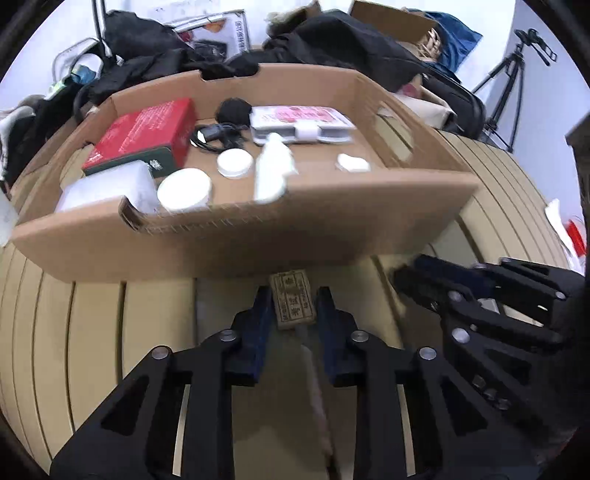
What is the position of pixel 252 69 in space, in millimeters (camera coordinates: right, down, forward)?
(-97, -391, 428)

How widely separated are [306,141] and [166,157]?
131mm

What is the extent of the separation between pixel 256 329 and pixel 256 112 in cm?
21.3

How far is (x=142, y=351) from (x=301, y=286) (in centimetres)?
10.5

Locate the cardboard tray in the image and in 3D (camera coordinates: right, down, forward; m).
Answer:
(236, 244), at (-0.027, 0.004, 0.108)

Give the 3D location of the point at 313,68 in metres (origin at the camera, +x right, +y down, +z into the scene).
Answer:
(0.024, -0.192, 0.209)

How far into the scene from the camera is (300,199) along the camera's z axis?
0.295ft

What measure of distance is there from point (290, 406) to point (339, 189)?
0.359ft

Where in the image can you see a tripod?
(513,85)

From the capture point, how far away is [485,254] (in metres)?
0.16

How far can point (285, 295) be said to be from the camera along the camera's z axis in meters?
0.12

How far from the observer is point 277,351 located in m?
0.11

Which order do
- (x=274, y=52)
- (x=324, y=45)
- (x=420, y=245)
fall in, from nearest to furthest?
(x=420, y=245) < (x=324, y=45) < (x=274, y=52)

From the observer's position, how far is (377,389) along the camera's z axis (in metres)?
0.05

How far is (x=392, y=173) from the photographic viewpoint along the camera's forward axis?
0.09 meters

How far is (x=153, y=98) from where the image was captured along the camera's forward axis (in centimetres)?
19.2

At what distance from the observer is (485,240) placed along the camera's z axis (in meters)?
0.17

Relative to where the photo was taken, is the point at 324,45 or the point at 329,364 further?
the point at 324,45

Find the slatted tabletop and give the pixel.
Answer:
(96,332)

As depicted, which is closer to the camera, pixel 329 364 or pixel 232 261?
pixel 329 364
